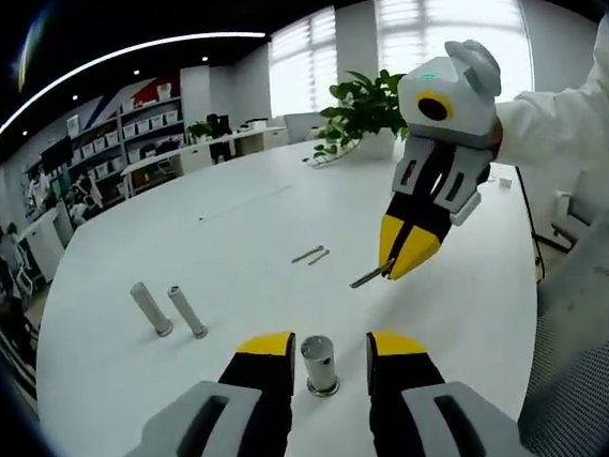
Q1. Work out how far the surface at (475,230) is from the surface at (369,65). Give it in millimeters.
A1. The distance is about 2686 millimeters.

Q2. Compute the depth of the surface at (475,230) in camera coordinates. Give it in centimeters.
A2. Its depth is about 32.2 centimeters.

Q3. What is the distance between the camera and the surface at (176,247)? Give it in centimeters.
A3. Its depth is about 36.8 centimeters.

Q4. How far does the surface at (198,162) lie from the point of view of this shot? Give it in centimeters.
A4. Roughly 248.3 centimeters from the viewpoint.

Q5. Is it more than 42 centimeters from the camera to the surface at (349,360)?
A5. No.

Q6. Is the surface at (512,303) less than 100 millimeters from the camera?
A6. No.

